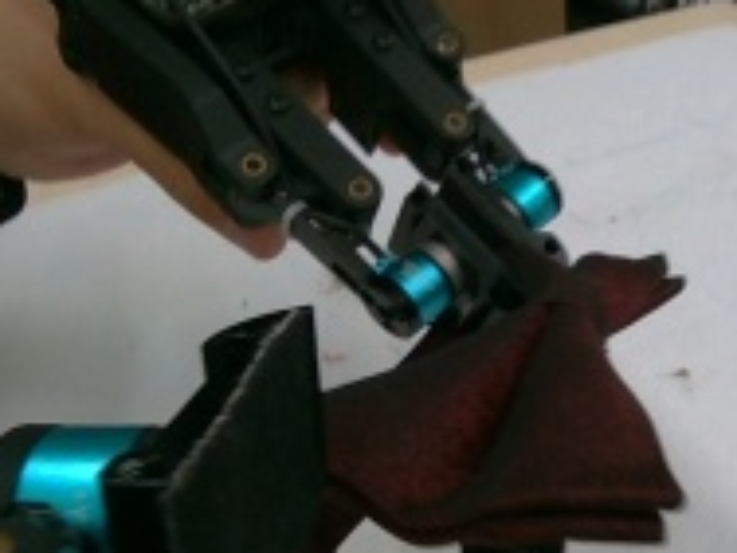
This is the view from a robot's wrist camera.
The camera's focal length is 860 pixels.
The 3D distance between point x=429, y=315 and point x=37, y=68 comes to 11.9 cm.
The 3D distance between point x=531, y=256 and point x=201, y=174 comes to 7.4 cm.
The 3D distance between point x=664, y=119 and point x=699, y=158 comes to 5.2 cm.
